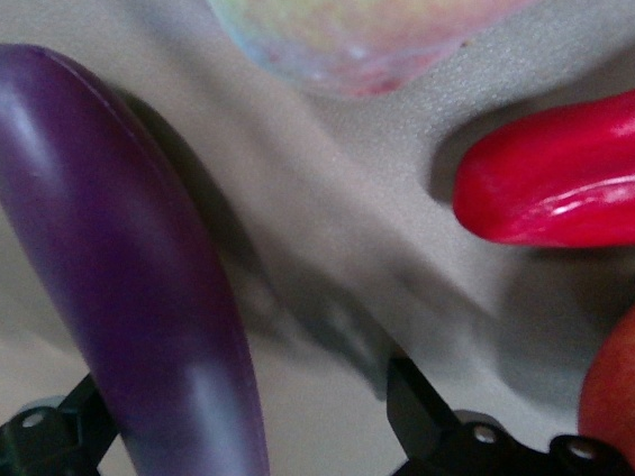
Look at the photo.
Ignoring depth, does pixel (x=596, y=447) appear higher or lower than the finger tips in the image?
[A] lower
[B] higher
A
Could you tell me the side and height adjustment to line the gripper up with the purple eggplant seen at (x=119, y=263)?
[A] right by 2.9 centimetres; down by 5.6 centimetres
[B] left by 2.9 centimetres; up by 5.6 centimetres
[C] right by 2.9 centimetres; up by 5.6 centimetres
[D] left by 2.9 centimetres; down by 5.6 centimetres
B
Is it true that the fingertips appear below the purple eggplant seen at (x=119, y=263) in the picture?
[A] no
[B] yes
B
